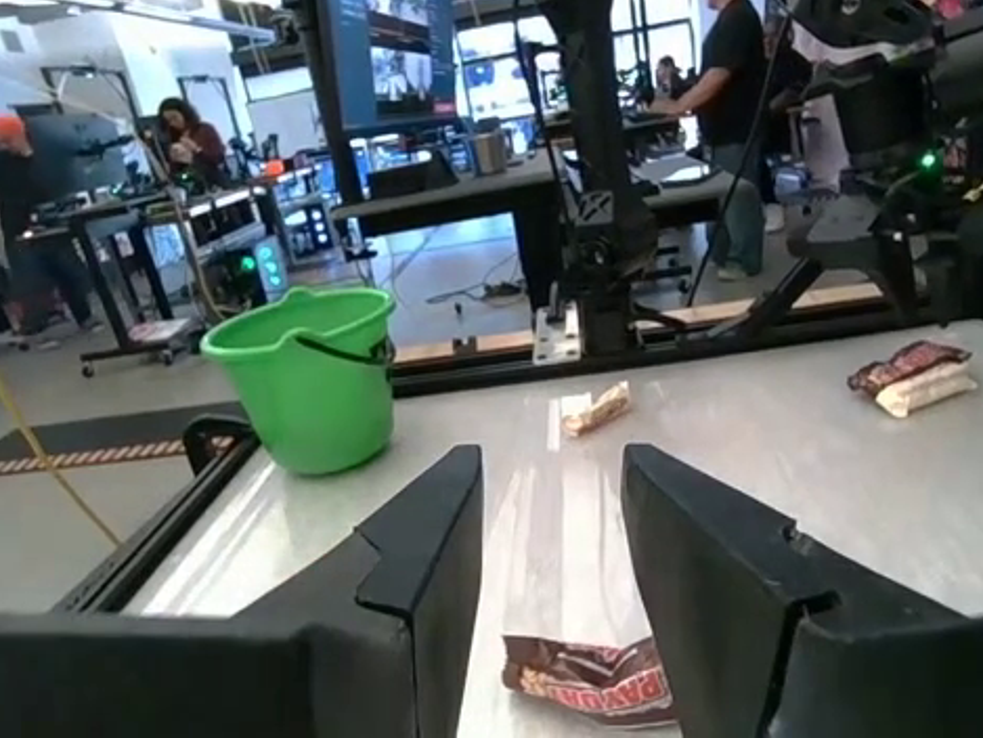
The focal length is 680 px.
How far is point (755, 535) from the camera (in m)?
0.073
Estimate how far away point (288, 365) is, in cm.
52.8
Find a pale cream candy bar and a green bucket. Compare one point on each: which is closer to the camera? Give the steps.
Pale cream candy bar: at (608, 405), depth: about 59.8 cm
Green bucket: at (302, 351), depth: about 52.6 cm
Comparison: 52.6 < 59.8
Closer to the camera: green bucket
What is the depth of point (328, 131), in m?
1.181
